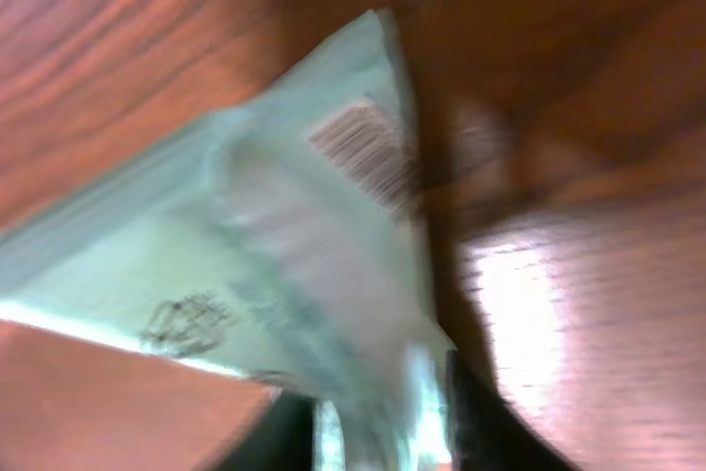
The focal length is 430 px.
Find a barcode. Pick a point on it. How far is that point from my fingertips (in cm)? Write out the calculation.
Where the fingertips would meet: pixel (371, 389), depth ≈ 9.5 cm
Barcode: pixel (357, 139), depth ≈ 9.5 cm
Forward = object depth - fingertip depth = 9.5 - 9.5 = 0.0 cm
Right of the fingertips ≈ -0.3 cm
Down from the fingertips ≈ -5.6 cm
Distance = √(forward² + right² + down²) = √(0.0² + (-0.3)² + (-5.6)²) = 5.6 cm
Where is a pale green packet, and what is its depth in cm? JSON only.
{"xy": [226, 262], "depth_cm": 8.0}
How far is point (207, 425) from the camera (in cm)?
20.4
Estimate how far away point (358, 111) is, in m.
0.094
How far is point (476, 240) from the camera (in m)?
0.110
